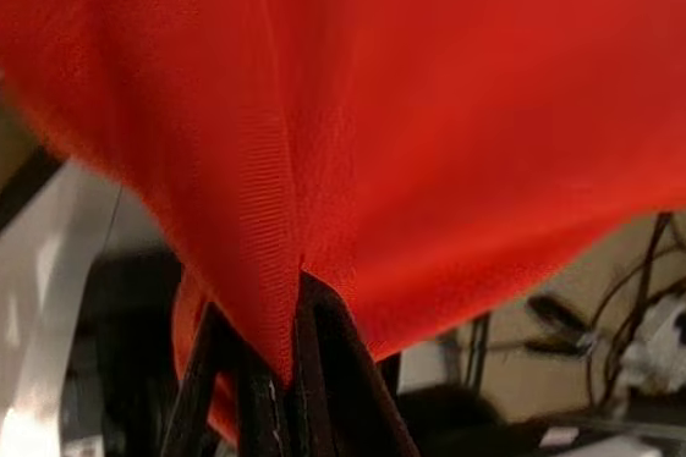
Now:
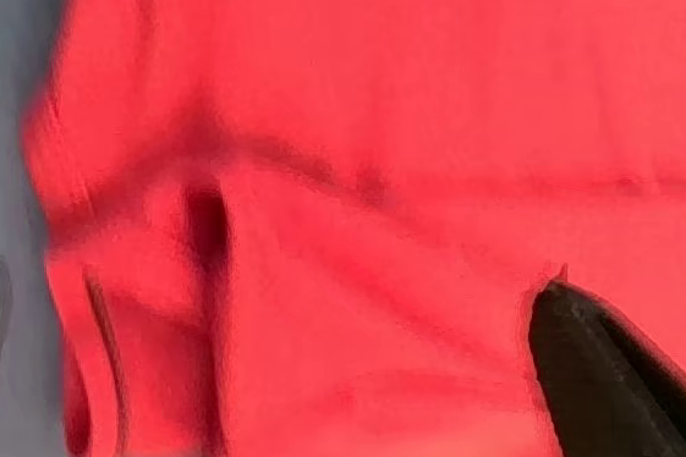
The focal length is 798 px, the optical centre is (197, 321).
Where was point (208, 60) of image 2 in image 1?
out of view
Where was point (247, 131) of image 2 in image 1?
out of view
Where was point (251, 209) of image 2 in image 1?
out of view
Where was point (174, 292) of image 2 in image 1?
out of view
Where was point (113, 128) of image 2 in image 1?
out of view
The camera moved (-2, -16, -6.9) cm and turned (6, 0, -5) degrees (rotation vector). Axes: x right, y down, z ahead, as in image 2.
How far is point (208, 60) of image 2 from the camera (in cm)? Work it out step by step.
Same point in image 1: out of view, so can't triangulate
Depth ≈ 20.5 cm
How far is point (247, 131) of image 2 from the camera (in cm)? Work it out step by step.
Same point in image 1: out of view, so can't triangulate
Depth ≈ 21.5 cm
